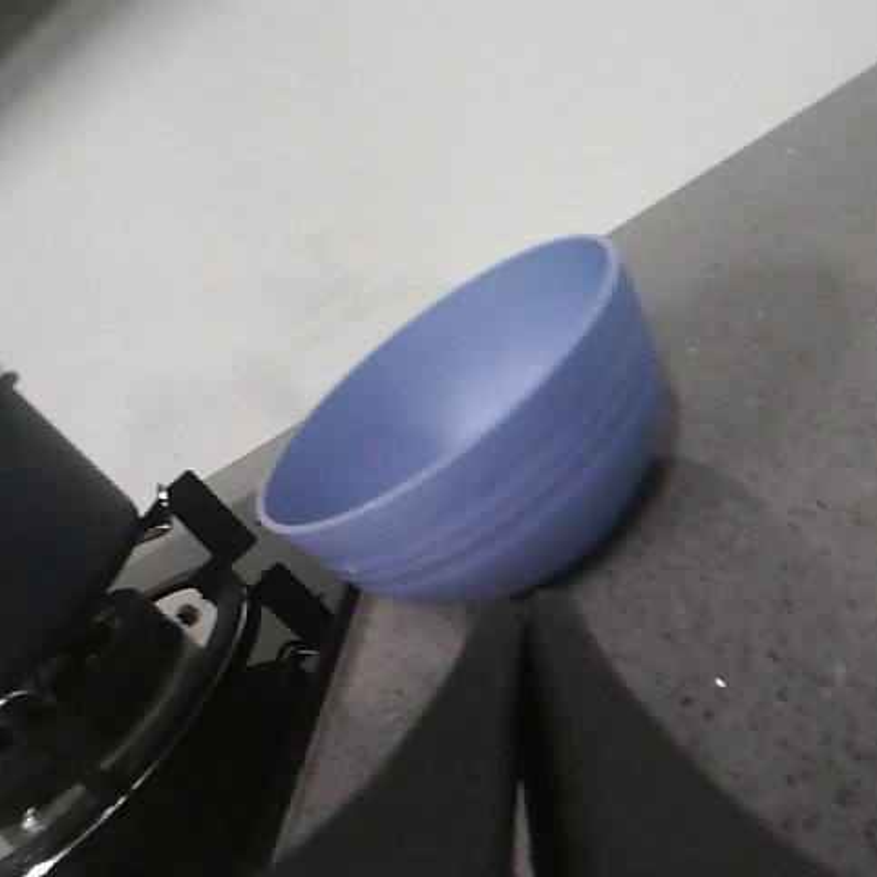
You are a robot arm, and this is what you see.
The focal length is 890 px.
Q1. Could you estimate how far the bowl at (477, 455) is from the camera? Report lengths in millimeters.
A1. 230 millimeters.

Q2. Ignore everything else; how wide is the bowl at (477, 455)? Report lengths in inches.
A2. 4.6 inches.

